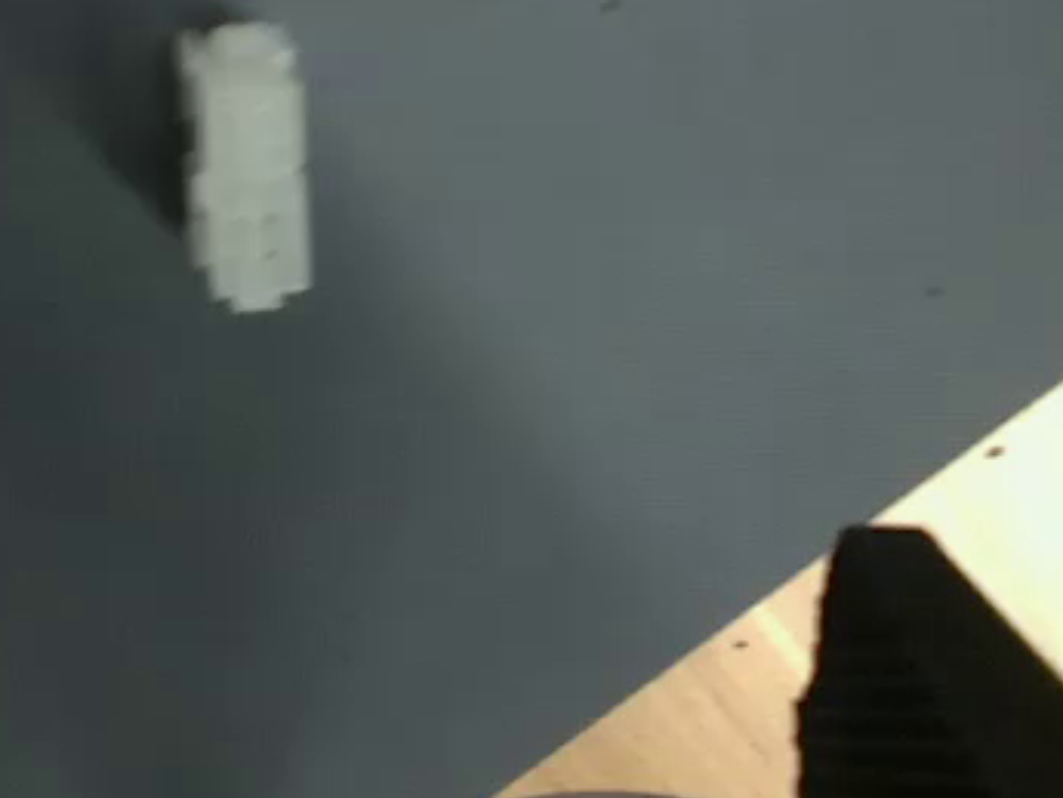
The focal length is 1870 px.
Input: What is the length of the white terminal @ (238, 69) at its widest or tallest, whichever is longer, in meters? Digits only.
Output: 0.032
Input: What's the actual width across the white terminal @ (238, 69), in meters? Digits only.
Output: 0.013
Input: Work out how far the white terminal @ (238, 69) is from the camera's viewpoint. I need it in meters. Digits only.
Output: 0.202
